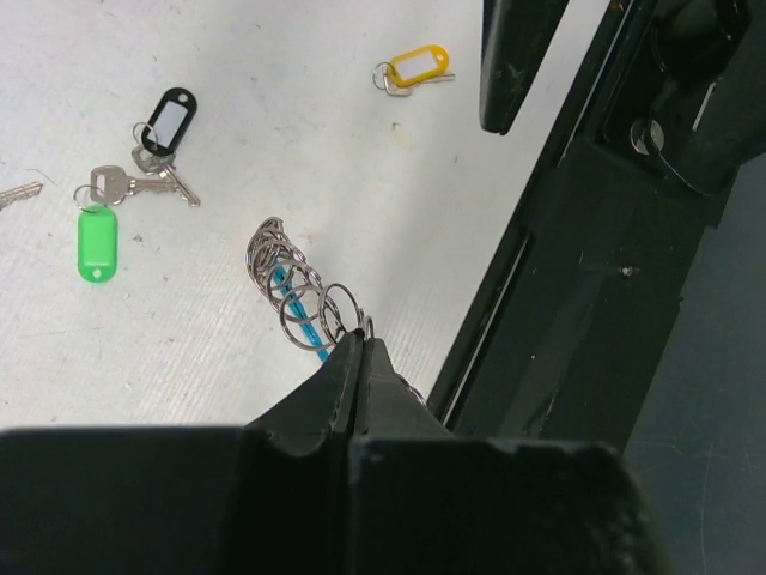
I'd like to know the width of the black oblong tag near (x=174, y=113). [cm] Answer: 2.2cm
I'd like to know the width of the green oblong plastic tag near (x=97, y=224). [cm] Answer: 2.3cm
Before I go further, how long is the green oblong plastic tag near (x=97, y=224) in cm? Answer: 4.9cm or so.
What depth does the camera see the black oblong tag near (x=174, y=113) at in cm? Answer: Roughly 30.7cm.
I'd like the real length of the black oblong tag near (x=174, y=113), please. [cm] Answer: Maybe 4.8cm.
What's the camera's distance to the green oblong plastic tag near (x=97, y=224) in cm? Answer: About 29.5cm from the camera.
